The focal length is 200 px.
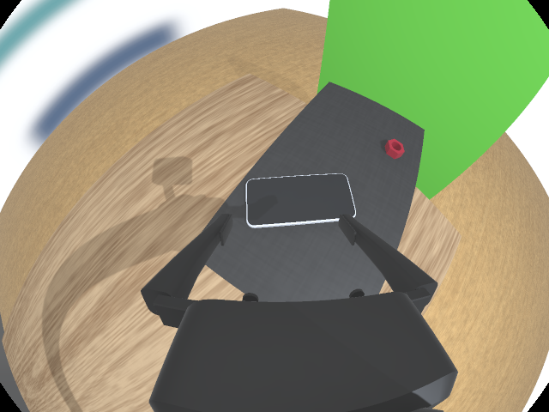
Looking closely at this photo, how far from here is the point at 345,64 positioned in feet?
1.781

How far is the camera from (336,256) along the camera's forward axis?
0.845 ft

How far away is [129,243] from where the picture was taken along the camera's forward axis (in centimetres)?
26.8

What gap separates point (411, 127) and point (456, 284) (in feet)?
4.879

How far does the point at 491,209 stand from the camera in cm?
125.1

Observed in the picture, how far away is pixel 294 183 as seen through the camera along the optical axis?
11.56 inches

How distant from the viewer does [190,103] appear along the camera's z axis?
1.798 meters

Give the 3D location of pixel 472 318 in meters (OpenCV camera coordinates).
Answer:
(1.587, 0.906, 0.882)

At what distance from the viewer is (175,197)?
0.299 m

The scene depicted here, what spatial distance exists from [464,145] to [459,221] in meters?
1.354

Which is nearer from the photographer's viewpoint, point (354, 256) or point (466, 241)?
point (354, 256)

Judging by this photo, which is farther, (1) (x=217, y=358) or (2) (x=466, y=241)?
(2) (x=466, y=241)

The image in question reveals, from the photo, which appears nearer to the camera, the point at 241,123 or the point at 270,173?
the point at 270,173

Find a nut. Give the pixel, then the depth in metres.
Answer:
(393,152), 0.312 metres

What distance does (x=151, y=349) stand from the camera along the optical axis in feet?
0.665

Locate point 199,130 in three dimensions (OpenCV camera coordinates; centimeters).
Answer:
(-14.5, -14.5, 35.6)

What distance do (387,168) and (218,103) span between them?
14.30 inches

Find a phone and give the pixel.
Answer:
(298, 200)

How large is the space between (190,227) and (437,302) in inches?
62.65
